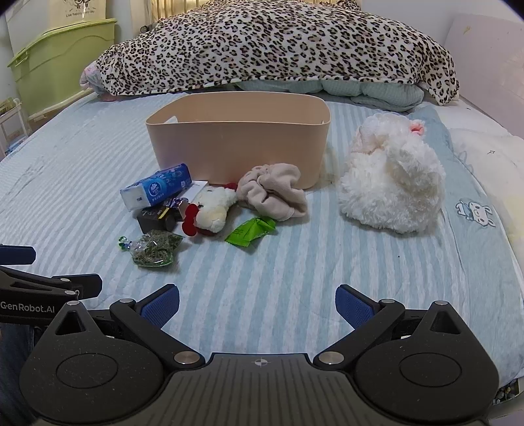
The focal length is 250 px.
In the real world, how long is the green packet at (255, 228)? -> 6.1 centimeters
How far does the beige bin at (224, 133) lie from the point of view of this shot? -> 31.5 centimeters
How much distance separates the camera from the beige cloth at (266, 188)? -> 30.9 centimeters
